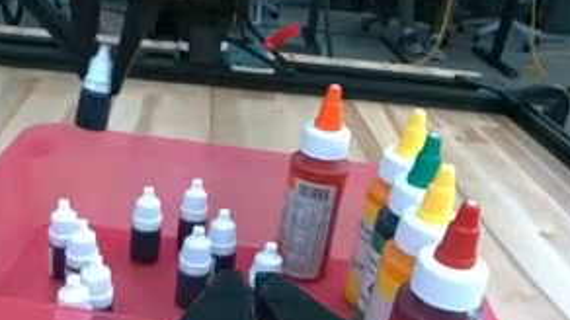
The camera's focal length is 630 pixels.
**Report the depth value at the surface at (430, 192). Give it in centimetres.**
28.2 centimetres

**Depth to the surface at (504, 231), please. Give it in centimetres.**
50.8 centimetres

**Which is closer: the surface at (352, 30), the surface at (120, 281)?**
The surface at (120, 281)

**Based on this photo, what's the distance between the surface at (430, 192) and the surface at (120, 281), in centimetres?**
18.7 centimetres

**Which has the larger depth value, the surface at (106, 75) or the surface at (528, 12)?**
The surface at (528, 12)

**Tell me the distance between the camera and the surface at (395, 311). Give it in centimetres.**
26.6 centimetres

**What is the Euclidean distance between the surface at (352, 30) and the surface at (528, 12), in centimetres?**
114.1 centimetres

